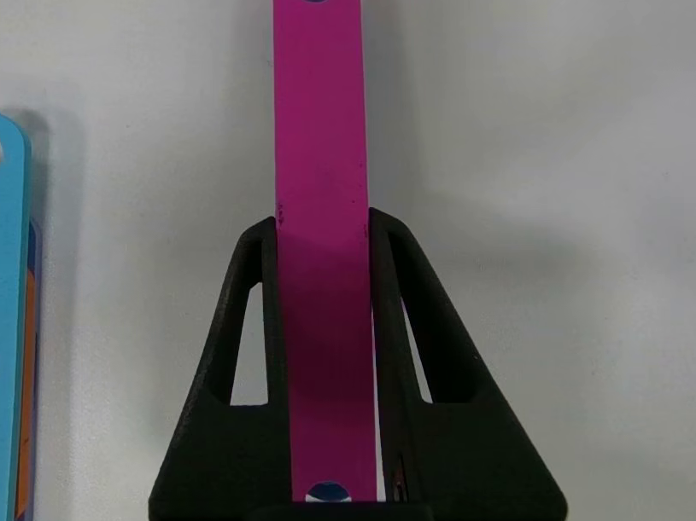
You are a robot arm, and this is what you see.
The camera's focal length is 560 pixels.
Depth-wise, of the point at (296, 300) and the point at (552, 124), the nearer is the point at (296, 300).
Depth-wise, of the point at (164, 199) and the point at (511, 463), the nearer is the point at (511, 463).
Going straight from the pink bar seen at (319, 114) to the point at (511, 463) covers 7.7 cm.
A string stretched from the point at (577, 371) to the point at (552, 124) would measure 5.9 cm.
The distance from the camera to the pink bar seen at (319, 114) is 12.0 cm.
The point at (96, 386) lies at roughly 13.3 cm from the camera.
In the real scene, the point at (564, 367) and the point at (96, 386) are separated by 11.4 cm, point to point.
